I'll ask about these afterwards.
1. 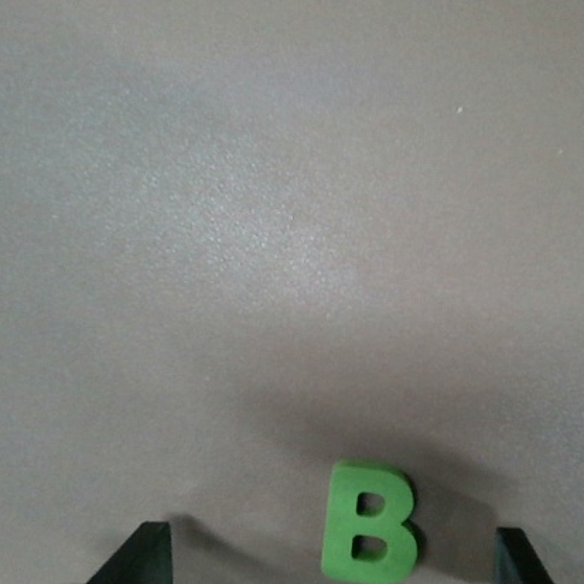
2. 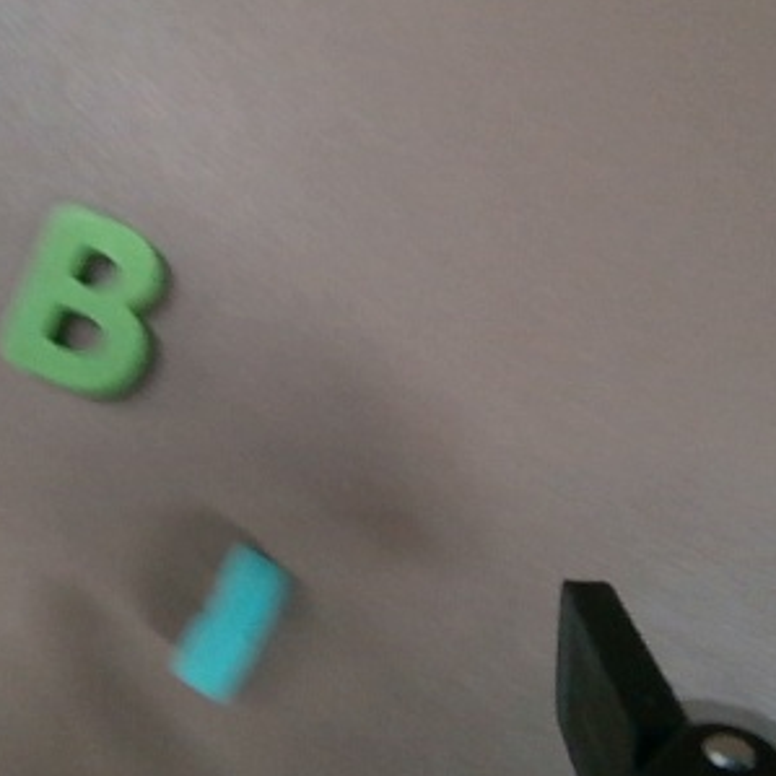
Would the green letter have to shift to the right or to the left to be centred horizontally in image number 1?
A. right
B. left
B.

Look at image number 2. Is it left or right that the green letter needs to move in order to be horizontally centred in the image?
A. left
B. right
B.

